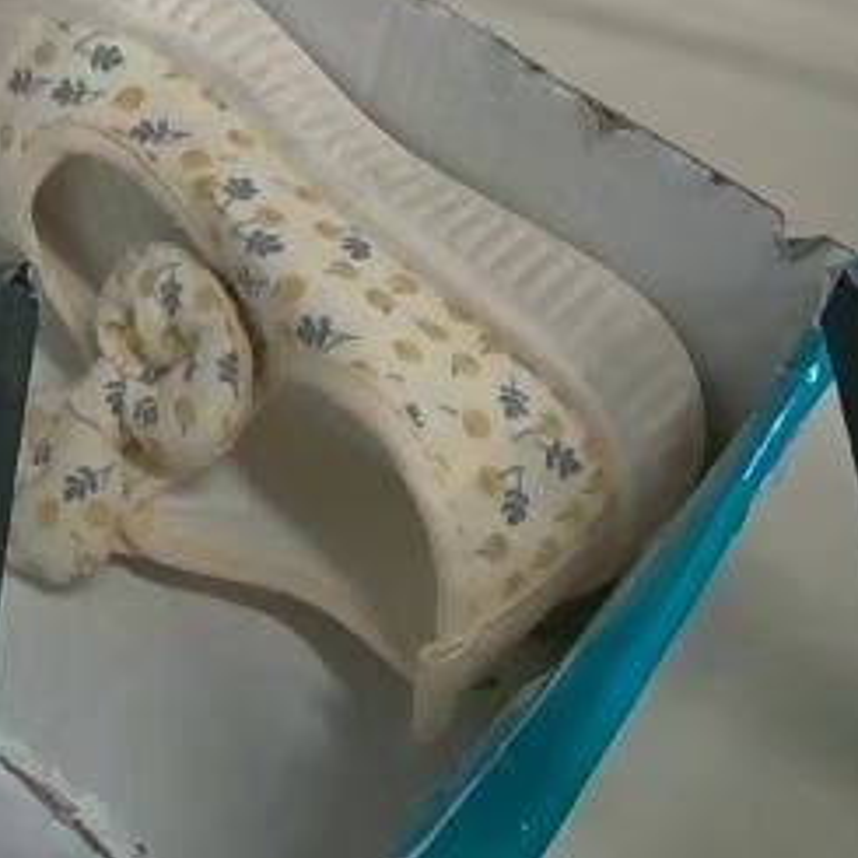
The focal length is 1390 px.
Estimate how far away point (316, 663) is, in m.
0.240
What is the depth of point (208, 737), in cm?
22.8
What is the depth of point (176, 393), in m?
0.229
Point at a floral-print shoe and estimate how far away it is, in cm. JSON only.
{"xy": [365, 400], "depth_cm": 20.6}
